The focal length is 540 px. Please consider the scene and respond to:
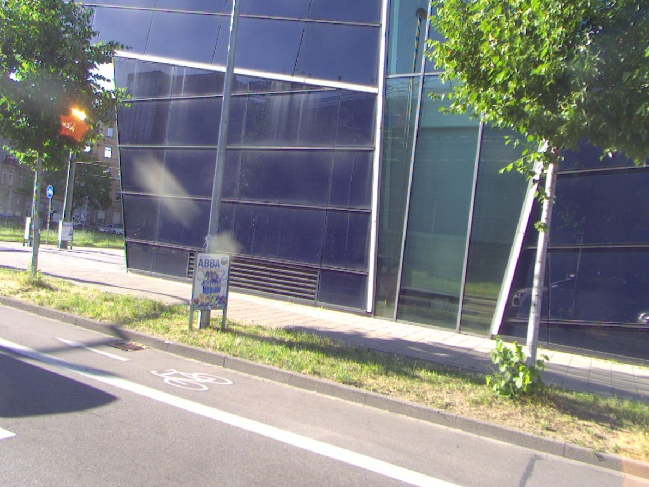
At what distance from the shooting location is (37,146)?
10684 millimetres

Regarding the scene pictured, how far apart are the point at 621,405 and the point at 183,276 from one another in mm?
10894

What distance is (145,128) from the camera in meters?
15.6

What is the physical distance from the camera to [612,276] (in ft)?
32.8

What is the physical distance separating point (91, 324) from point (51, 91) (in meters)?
4.54

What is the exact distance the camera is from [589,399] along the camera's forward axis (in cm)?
695

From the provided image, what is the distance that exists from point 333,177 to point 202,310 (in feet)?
17.5

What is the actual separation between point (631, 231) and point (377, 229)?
4755mm

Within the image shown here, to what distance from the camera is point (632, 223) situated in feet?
32.6

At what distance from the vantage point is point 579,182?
10.4 meters

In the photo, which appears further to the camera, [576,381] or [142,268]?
[142,268]

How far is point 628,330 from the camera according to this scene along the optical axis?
32.3ft

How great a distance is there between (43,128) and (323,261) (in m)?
6.63

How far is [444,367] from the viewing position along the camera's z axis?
8094mm

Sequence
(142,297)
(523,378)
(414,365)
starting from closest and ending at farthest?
(523,378) < (414,365) < (142,297)

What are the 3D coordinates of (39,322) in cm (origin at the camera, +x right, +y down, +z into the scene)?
(-450, 119, 818)

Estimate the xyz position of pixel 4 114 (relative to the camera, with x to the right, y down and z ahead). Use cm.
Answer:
(-654, -254, 1059)

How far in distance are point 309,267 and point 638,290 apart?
21.6 feet

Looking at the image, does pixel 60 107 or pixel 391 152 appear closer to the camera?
pixel 60 107

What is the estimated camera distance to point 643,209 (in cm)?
987

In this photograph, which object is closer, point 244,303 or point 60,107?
point 60,107

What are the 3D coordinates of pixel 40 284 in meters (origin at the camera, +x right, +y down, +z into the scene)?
(-5.88, 0.81, 10.73)

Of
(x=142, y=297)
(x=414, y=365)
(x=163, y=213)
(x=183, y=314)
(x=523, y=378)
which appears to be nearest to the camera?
(x=523, y=378)
